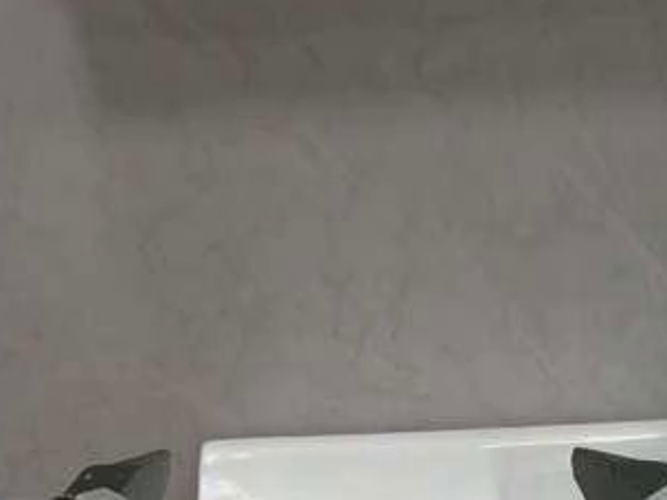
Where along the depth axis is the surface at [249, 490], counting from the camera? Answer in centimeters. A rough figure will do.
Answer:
61 cm
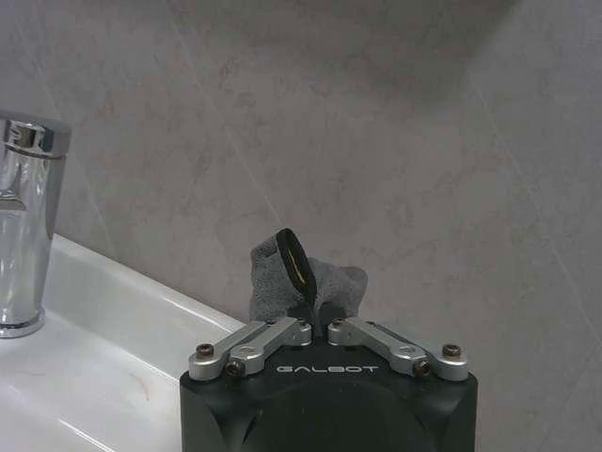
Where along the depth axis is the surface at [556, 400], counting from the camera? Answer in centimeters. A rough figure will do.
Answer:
31 cm
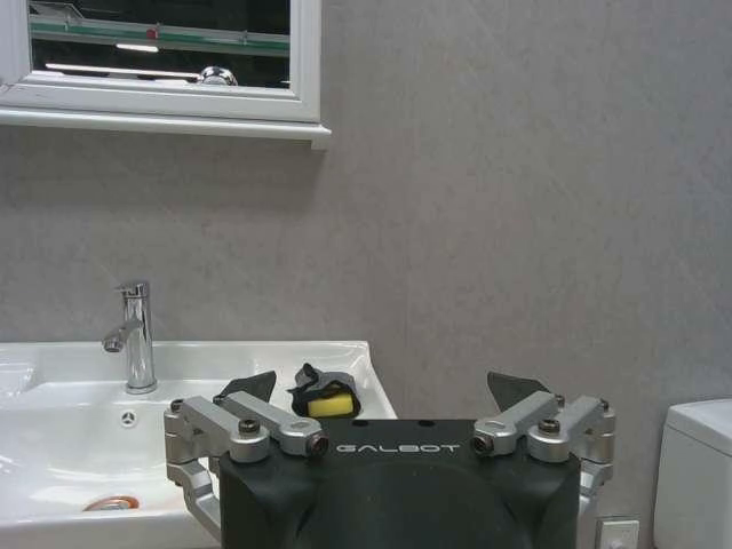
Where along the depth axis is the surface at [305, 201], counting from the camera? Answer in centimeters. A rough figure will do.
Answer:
85 cm
